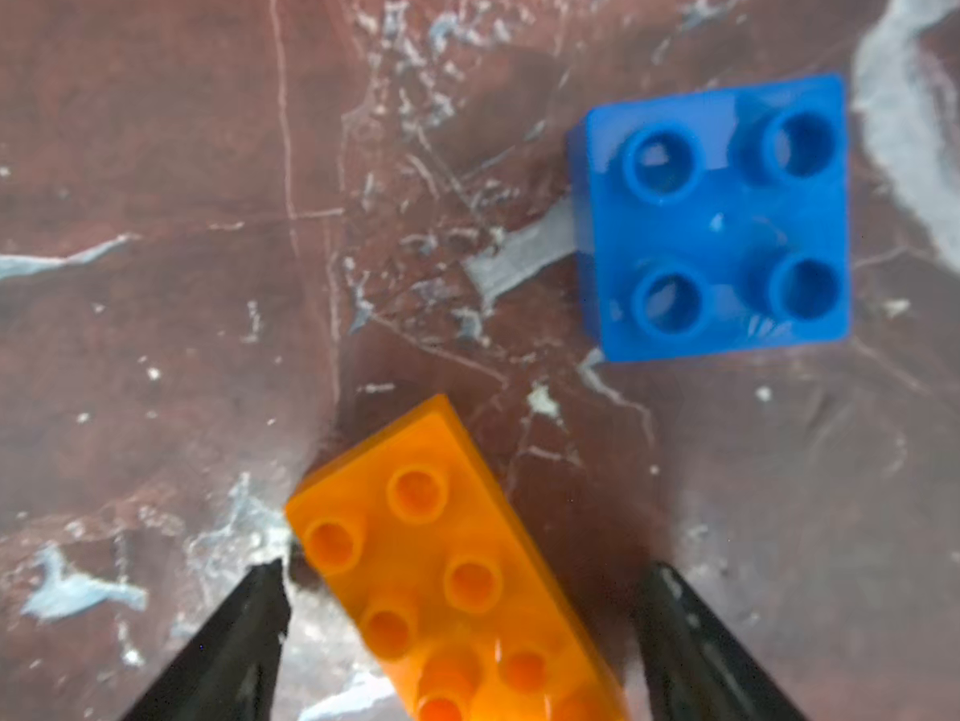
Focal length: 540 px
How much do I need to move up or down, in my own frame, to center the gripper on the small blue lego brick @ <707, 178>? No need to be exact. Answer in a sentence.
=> Jog 7 cm up.
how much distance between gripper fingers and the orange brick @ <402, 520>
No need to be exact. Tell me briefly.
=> Approximately 2 cm.
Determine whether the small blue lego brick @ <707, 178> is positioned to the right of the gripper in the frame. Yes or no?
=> yes
